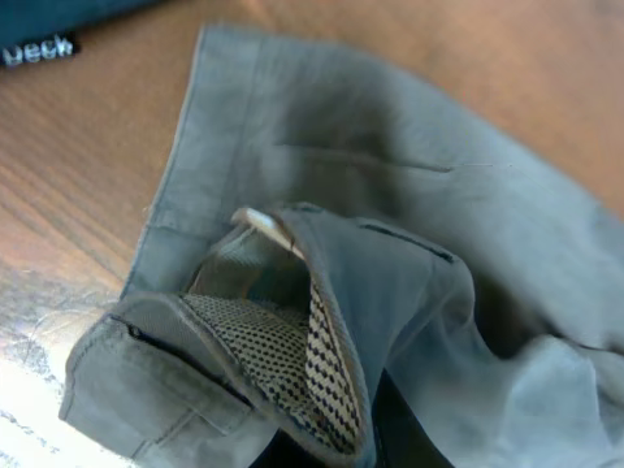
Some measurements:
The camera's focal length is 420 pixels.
What's the depth to pixel (315, 155)?
~27.6 cm

If I'm looking through this camera, how far away is pixel (502, 111)?
~32.3 cm

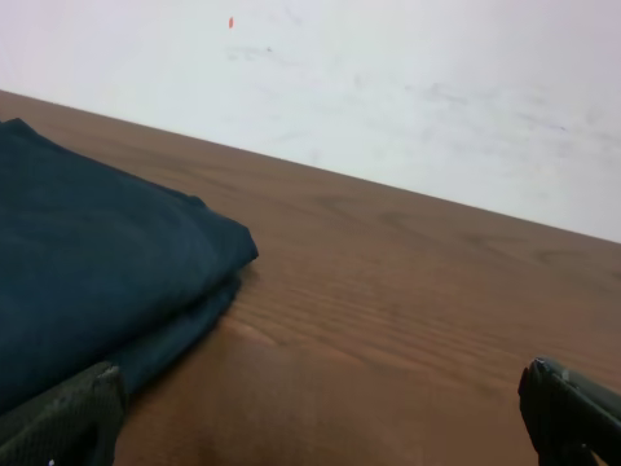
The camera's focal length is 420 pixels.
What's the depth to pixel (148, 18)?
~55.1 cm

If I'm looking through this camera, how far away is pixel (101, 315)?
~18.8 cm

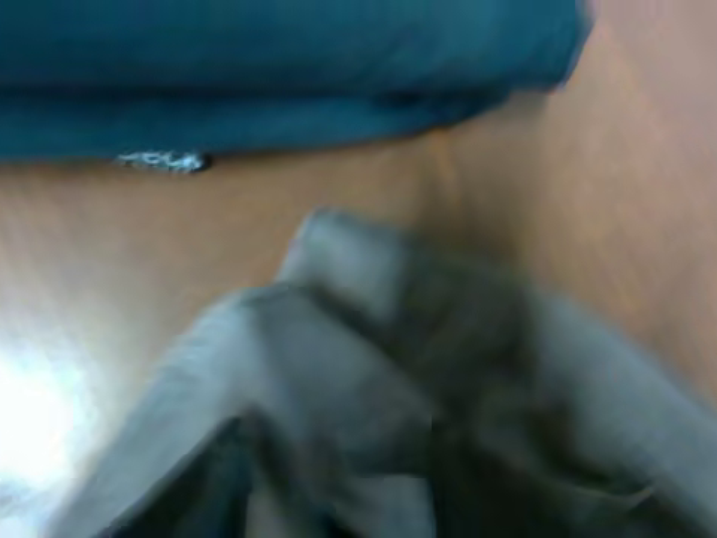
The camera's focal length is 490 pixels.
What's the depth to pixel (387, 380)?
~19.6 cm

If I'm looking through this camera, how far away is pixel (235, 471)?
~8.4 cm

